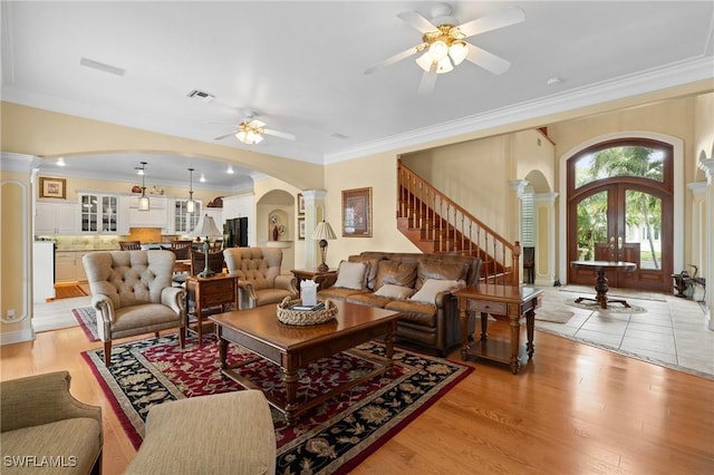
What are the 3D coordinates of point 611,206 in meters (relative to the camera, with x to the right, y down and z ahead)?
(5.94, -0.72, 7.82)

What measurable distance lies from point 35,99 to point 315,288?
3.96 m

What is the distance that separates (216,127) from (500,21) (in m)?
4.20

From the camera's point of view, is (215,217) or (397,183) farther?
(215,217)

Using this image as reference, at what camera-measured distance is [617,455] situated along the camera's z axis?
195 centimetres

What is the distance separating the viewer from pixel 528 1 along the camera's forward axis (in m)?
2.38

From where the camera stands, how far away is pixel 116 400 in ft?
8.33

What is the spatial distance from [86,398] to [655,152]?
10.3 meters

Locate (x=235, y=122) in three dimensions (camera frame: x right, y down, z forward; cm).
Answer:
(-170, -163, 472)

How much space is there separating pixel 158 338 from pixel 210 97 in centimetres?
290

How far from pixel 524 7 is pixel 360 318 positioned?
2689 mm

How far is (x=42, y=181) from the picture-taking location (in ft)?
25.5

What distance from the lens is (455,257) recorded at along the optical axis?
4.23 meters

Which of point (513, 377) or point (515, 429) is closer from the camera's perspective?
point (515, 429)

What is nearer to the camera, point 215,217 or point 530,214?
point 530,214

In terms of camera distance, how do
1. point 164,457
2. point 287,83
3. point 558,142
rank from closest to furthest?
point 164,457 → point 287,83 → point 558,142

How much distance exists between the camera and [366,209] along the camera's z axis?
6.19 meters

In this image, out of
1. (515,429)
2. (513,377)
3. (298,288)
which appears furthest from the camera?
(298,288)

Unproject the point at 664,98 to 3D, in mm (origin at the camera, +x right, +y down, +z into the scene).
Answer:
(3135, -1417, 3422)

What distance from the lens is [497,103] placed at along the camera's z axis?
418 cm

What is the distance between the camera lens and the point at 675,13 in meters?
2.52

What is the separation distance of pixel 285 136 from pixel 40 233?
23.4 ft

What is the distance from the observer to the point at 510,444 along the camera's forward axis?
6.70 feet
